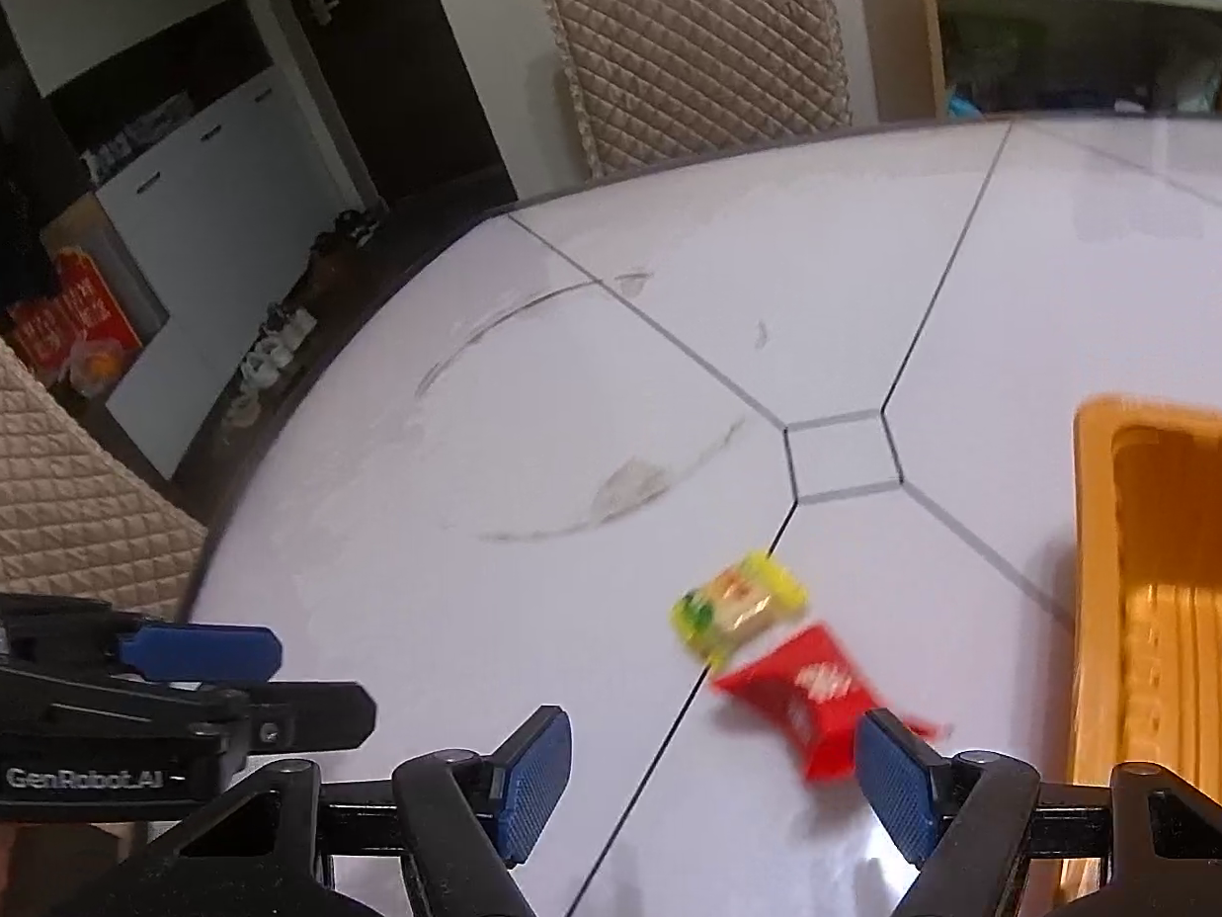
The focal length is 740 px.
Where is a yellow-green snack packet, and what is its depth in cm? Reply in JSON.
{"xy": [740, 604], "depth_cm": 26.3}
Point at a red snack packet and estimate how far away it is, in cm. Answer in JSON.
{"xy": [801, 684], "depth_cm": 21.6}
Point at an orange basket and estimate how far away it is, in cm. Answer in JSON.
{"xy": [1098, 553], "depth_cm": 18.1}
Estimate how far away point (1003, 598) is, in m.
0.255
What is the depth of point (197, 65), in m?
1.718
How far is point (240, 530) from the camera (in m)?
0.386
